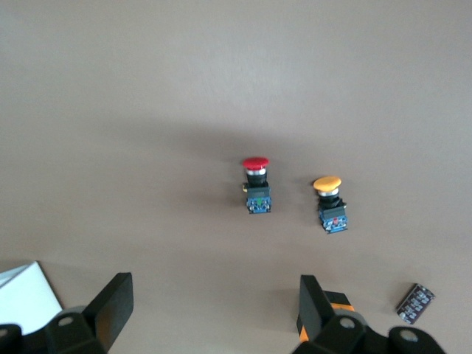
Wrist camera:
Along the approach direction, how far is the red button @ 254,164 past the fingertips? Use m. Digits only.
0.243

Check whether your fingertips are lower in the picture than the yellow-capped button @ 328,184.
yes

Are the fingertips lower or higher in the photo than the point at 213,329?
higher

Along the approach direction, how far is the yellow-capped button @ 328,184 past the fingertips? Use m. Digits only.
0.247

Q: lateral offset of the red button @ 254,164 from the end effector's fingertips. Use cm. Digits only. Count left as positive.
-3.7

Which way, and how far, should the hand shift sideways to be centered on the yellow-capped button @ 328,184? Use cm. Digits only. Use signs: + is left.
-14.3

